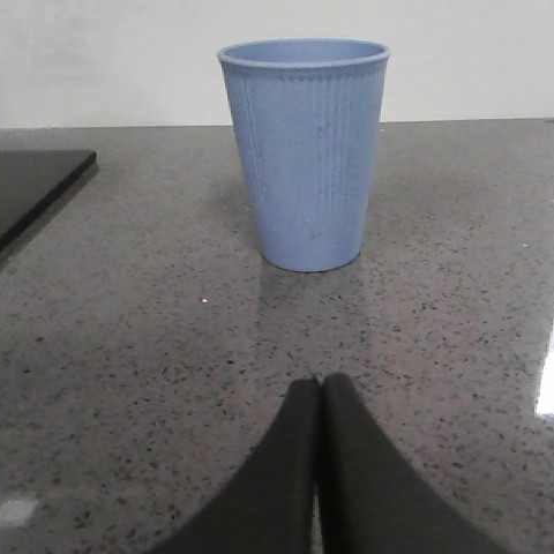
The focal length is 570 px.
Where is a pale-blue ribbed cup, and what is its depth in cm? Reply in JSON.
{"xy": [305, 151], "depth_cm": 25.6}
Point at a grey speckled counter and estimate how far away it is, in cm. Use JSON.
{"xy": [461, 290], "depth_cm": 28.1}
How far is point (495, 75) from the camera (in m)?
0.548
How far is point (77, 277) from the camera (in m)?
0.298
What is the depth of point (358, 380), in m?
0.223
